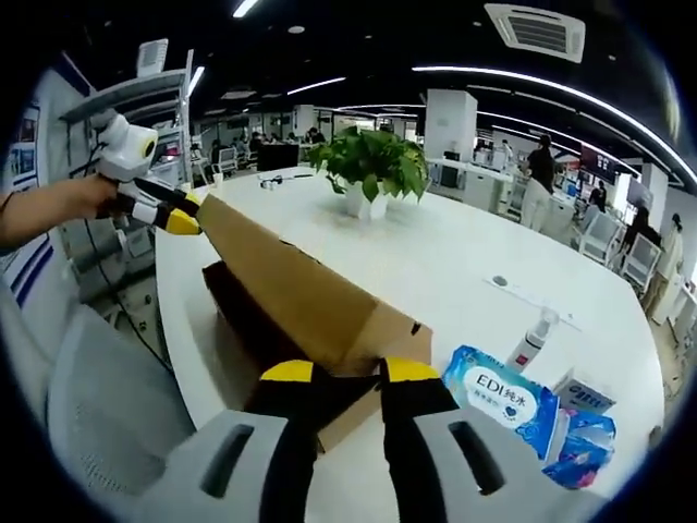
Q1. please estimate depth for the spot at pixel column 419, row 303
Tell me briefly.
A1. About 38.8 cm.

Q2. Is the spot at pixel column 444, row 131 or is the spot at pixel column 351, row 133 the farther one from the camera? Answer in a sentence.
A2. The spot at pixel column 444, row 131 is the farther one.

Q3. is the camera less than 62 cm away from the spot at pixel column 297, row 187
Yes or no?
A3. No

